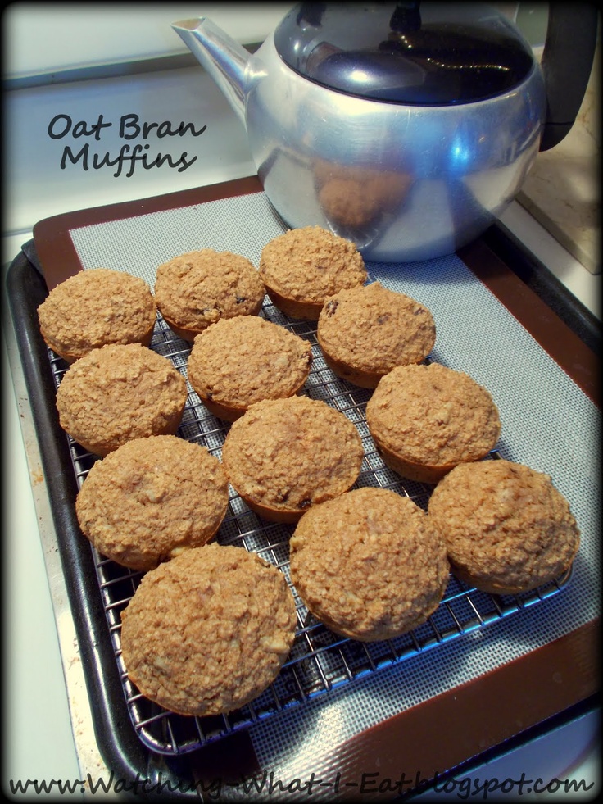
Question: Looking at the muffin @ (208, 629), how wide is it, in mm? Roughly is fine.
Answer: 71 mm

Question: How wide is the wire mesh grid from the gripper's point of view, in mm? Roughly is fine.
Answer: 211 mm

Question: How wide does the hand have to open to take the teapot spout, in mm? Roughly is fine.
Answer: 28 mm

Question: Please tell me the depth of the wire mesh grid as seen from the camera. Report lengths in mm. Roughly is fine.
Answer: 412 mm

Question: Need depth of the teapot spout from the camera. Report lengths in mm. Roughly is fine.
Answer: 526 mm

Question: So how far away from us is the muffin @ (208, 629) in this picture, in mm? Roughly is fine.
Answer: 339 mm

